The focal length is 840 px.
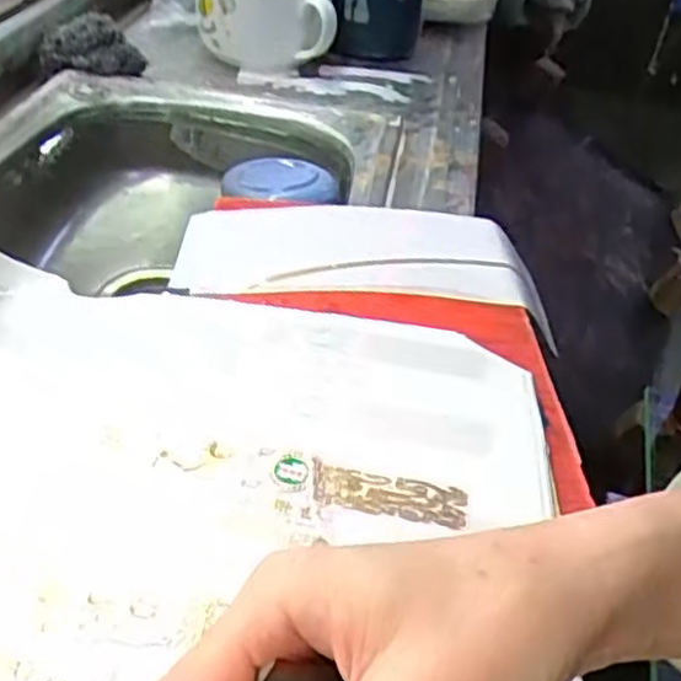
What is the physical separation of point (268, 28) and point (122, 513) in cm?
62.3

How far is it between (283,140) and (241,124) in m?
0.04

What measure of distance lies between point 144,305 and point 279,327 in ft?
0.28

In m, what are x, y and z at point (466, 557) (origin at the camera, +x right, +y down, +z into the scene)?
(0.033, 0.058, 0.224)

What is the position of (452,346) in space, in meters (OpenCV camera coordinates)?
(0.067, 0.003, 0.500)

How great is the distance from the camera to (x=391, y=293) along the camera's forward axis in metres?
0.56

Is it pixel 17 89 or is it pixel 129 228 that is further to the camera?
pixel 17 89

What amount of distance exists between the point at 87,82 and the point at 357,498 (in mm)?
591

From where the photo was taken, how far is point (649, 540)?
0.24m

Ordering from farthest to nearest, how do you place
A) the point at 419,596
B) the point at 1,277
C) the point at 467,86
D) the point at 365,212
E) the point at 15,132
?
the point at 467,86, the point at 15,132, the point at 365,212, the point at 1,277, the point at 419,596

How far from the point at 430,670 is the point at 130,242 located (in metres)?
0.58

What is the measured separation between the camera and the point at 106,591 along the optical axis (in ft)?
1.14

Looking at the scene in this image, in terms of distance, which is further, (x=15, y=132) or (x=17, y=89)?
(x=17, y=89)

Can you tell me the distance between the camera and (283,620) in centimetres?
21.6

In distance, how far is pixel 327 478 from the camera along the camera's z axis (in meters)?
0.40

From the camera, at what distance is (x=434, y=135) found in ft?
2.63

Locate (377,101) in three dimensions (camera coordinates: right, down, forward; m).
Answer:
(0.038, -0.244, 0.855)

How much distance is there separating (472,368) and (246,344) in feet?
0.43

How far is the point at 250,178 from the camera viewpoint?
0.74 m

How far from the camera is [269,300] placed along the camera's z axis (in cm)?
54.0

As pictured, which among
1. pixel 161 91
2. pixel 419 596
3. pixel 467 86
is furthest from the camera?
pixel 467 86

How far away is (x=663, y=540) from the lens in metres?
0.24

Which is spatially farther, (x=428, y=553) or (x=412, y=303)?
(x=412, y=303)
